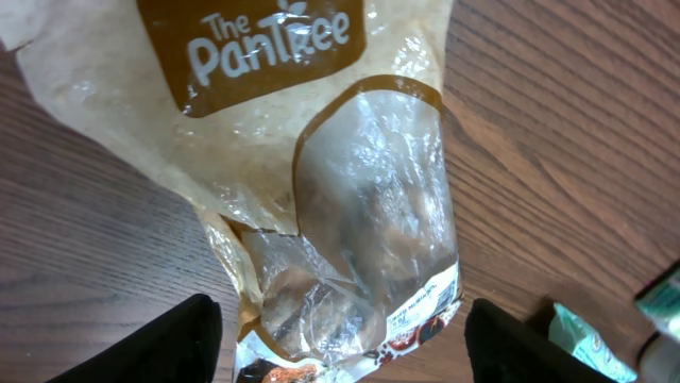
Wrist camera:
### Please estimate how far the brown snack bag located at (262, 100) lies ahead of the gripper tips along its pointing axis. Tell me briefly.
I'd say 4 centimeters.

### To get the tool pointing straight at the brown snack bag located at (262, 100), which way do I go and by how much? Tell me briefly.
Jog 2 centimeters to the left and 5 centimeters up.

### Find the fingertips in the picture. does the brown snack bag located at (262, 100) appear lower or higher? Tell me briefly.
In the picture, the brown snack bag located at (262, 100) appears higher than the fingertips.

